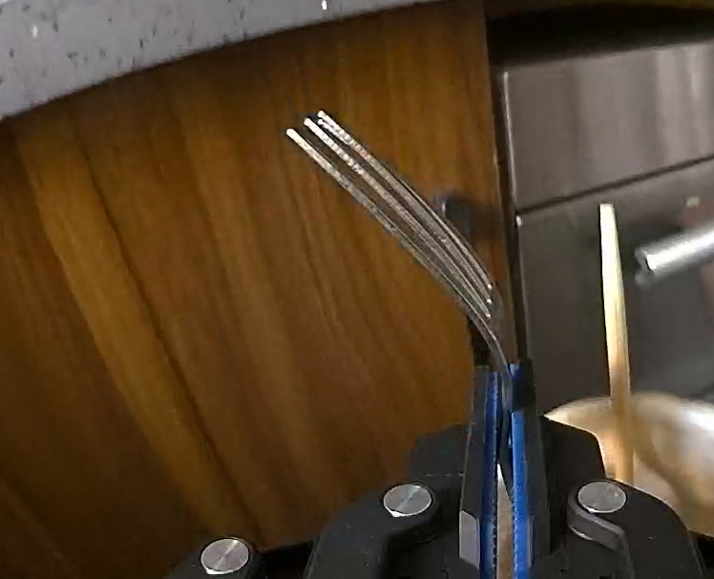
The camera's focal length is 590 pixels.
Give the depth of the spot at pixel (237, 458) relative to the camera.
roughly 31.7 cm
What is the distance between the camera and the spot at pixel (667, 210)?
roughly 31.4 cm
Distance, the spot at pixel (172, 185) to the spot at pixel (539, 90)?
roughly 17.6 cm
The spot at pixel (667, 210) is how far from the spot at pixel (237, 458)?
roughly 29.0 cm
Tell me how far into the scene the spot at pixel (164, 45) sits, measured from the camera.
roughly 19.0 cm
depth of the spot at pixel (172, 185)
roughly 24.2 cm
